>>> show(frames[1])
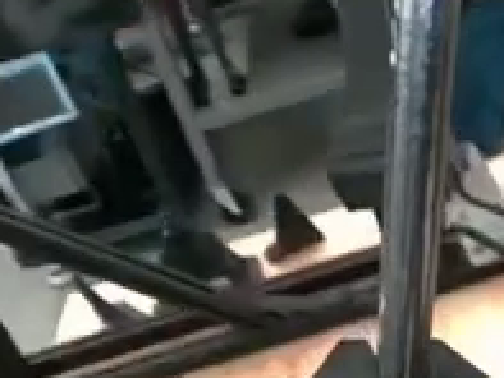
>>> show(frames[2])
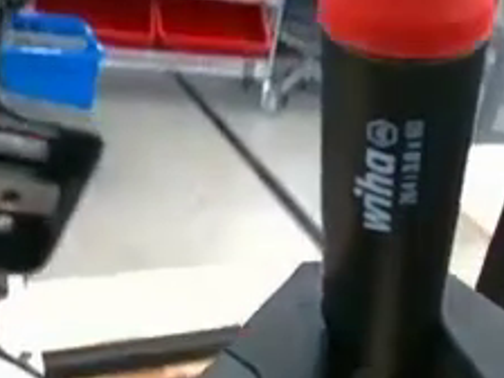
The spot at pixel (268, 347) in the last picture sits 75 mm from the camera.
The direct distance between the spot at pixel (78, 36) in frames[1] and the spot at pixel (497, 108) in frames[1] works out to 924 mm.
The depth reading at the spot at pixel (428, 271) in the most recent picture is 74 mm.
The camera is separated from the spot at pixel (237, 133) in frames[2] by 3375 mm.
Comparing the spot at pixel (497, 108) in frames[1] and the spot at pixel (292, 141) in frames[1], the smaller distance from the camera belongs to the spot at pixel (497, 108) in frames[1].
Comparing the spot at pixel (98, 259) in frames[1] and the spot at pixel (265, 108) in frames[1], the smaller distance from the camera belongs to the spot at pixel (98, 259) in frames[1].
